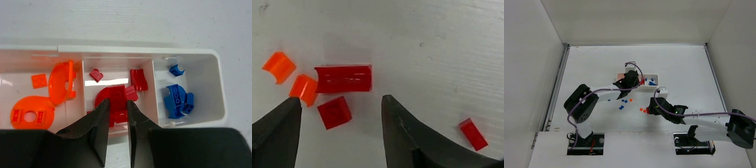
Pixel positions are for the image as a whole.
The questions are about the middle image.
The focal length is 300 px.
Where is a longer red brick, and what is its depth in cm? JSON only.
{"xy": [343, 78], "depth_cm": 18.4}
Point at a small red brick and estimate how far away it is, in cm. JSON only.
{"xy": [335, 111], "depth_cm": 18.7}
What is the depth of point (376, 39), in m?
0.19
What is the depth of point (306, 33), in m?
0.20
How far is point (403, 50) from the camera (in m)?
0.18
